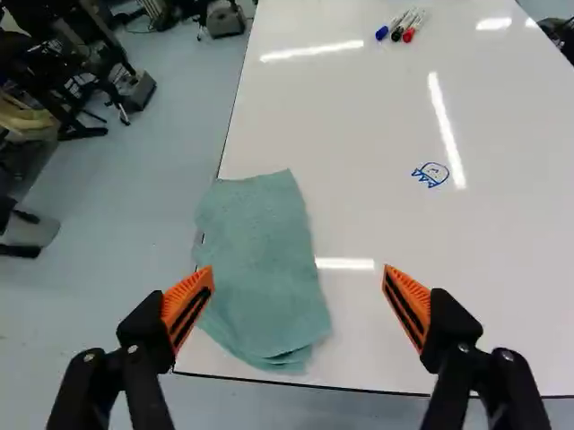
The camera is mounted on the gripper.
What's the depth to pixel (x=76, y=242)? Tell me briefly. Pixel (x=76, y=242) sits about 139.9 centimetres away.
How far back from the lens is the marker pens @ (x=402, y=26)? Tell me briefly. Close to 42.6 centimetres.
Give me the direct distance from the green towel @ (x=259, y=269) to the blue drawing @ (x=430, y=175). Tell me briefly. They're about 26.1 centimetres apart.
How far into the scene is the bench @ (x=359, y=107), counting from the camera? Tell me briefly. Maybe 37.3 centimetres.
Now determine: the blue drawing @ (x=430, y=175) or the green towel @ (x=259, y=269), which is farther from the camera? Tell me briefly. That's the blue drawing.
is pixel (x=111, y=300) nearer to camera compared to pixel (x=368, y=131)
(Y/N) N
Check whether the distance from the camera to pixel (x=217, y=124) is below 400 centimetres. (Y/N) Y
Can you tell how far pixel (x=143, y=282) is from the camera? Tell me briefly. Maybe 117.9 centimetres.
